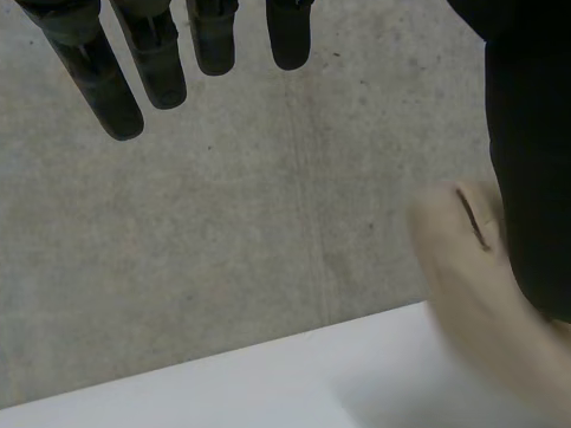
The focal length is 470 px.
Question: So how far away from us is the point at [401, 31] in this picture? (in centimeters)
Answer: 73.4 cm

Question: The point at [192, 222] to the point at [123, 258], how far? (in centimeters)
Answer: 11.1 cm

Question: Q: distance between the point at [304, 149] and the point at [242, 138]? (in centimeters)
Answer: 9.6 cm

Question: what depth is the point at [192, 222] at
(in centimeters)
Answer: 69.7 cm

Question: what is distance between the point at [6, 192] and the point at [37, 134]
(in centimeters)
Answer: 8.8 cm

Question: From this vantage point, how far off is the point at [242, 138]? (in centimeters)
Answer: 69.9 cm

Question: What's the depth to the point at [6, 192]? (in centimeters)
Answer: 63.7 cm

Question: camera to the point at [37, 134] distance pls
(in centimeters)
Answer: 63.7 cm

